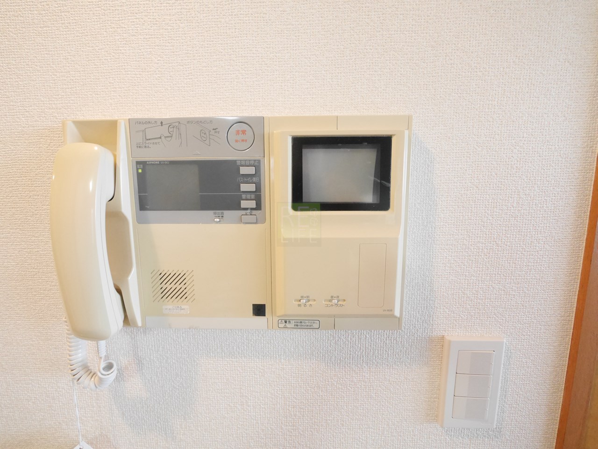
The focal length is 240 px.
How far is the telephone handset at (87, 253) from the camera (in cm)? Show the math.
Endpoints: (79, 142), (91, 340)
Actual span ≈ 19.2 cm
Span in pixels = √((91 − 79)² + (340 − 142)²) = 198 px
Depth = focal length × actual span ÷ span in pixels = 240 × 19.2 ÷ 198 = 23.3 cm
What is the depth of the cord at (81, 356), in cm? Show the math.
Endpoints: (66, 322), (106, 386)
Actual span ≈ 8.5 cm
Span in pixels = √((106 − 66)² + (386 − 322)²) = 75 px
Depth = focal length × actual span ÷ span in pixels = 240 × 8.5 ÷ 75 = 27.2 cm
